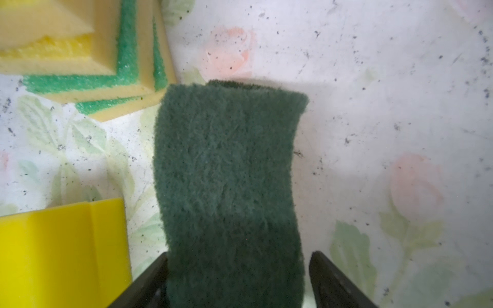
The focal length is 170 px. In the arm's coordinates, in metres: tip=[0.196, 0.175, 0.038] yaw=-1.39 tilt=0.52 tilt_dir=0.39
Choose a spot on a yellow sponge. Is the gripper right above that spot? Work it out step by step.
Yellow sponge: at (35, 16)
Where the gripper would land: (245, 238)
Error right in the image ≈ -0.066 m
Error up in the image ≈ 0.099 m
Image right, in the arm's axes = (cos(yaw), sin(yaw)) = (cos(-1.39), sin(-1.39)) = (0.180, -0.984)
Image up, in the arm's axes = (-sin(yaw), cos(yaw)) = (0.984, 0.180)
Move = error right × image right + error up × image up = -0.066 × (0.180, -0.984) + 0.099 × (0.984, 0.180) = (0.086, 0.083) m
New position = tip + move = (0.196, 0.175) + (0.086, 0.083) = (0.282, 0.258) m
Length of the move = √(0.086² + 0.083²) = 0.120 m
Lined up (within 0.02 m)? 0.120 ≥ 0.02, so no
